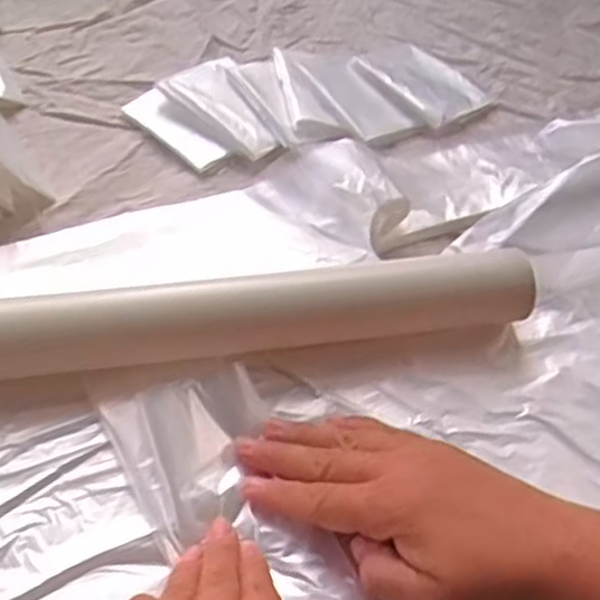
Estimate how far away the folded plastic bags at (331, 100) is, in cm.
54.4
